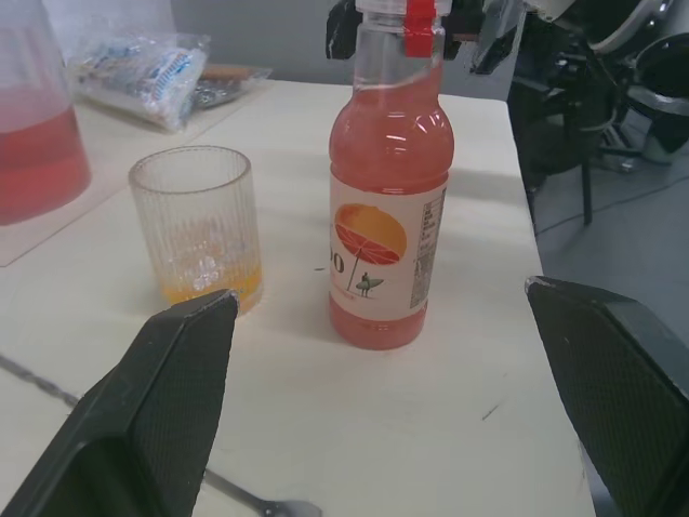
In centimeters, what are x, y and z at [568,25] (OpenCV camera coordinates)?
(16.2, -16.9, 30.5)

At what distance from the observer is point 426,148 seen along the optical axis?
0.192 meters

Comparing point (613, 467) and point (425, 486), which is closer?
point (613, 467)

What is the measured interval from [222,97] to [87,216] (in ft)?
1.014

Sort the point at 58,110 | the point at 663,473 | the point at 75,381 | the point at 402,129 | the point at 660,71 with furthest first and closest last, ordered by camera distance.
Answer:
the point at 58,110, the point at 660,71, the point at 75,381, the point at 402,129, the point at 663,473

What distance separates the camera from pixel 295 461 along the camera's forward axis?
199 mm

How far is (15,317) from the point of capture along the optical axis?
273 millimetres

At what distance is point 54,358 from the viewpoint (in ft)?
0.807

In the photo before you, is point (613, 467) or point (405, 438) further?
point (405, 438)

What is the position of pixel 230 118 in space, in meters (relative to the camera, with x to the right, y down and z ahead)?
(-0.157, -0.192, 0.582)

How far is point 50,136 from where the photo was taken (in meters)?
0.359

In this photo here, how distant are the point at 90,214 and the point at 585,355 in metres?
0.410

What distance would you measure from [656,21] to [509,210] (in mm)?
170

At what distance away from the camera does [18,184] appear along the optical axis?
344 millimetres

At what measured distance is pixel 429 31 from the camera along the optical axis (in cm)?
17.1

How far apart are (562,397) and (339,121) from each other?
157mm

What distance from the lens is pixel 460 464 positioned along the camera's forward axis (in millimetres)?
198

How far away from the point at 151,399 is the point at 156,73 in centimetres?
56.4

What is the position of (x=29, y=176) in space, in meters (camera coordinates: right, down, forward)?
(-0.263, -0.068, 0.349)

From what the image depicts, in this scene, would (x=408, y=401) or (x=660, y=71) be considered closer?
(x=408, y=401)

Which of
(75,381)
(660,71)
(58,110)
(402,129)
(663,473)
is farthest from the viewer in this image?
(58,110)

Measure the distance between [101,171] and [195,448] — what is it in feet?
1.492

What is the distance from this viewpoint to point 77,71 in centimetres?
57.8
